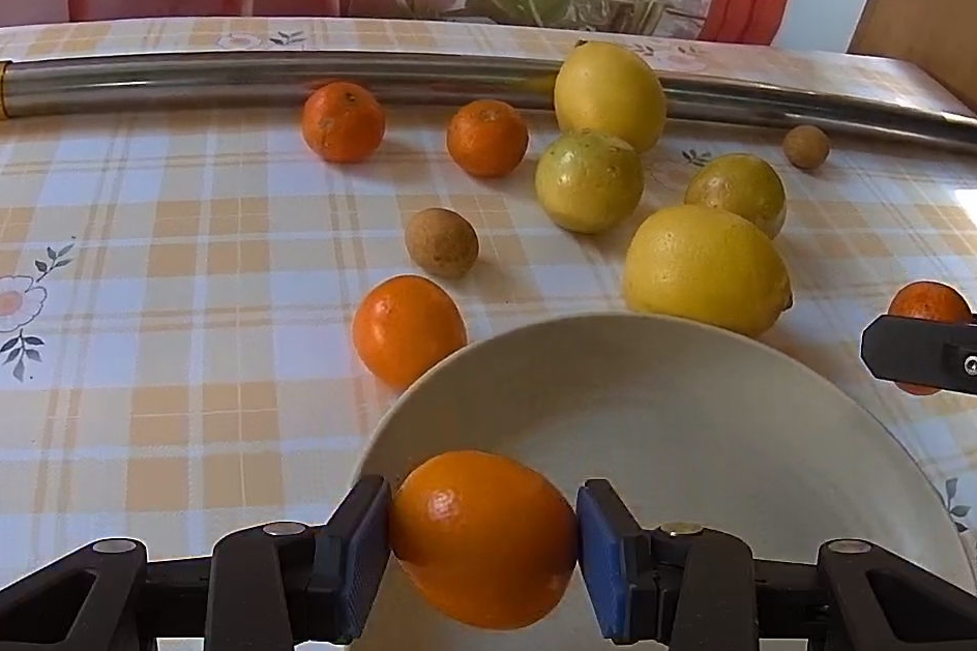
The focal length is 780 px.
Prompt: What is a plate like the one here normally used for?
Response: It is normally used for serving or holding food.

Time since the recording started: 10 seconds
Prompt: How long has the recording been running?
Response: 10 seconds

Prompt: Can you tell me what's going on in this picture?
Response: A black gripper holds an orange fruit over a pale plate, with more orange, yellow, green and brown round items and a long metal pole lying around it.

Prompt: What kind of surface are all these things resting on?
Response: A checked, floral tablecloth

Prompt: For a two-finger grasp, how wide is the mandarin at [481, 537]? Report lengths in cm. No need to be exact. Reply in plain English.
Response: The mandarin at [481, 537]: about 4 cm.

